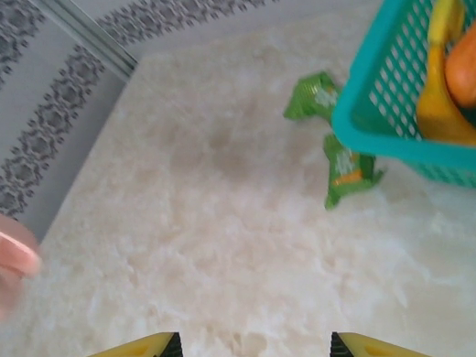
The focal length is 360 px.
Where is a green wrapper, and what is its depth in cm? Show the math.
Location: (316, 91)
Edges: (307, 117), (321, 72)
Apparent size = √((321 - 307)² + (117 - 72)²) = 47 px
Actual size ≈ 5.4 cm
Distance = focal length · actual size / apparent size = 360 · 5.4 / 47 = 41.4 cm
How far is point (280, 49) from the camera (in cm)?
50.1
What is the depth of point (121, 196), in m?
0.575
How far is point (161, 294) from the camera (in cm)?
43.1
